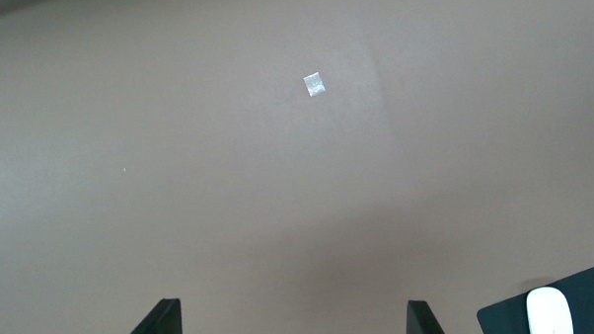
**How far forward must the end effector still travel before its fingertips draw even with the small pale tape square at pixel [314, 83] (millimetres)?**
Approx. 421 millimetres.

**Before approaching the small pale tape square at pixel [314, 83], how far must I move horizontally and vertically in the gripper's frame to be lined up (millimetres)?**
3 millimetres to the right and 146 millimetres up.

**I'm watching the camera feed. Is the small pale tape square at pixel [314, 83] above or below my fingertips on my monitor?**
Above.

